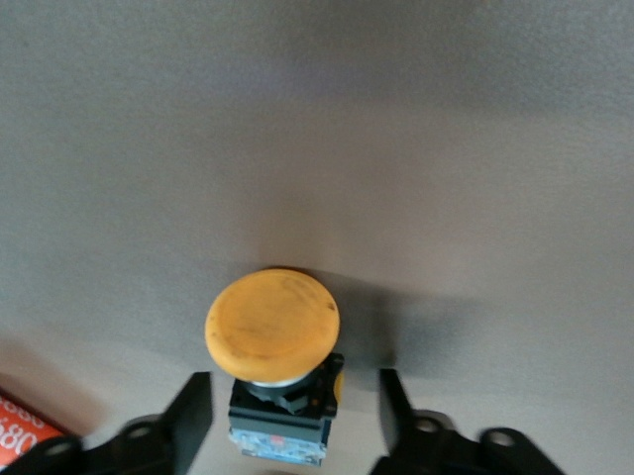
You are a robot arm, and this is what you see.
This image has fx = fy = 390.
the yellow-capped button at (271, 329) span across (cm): 3.8
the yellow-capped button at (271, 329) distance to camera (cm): 10.8
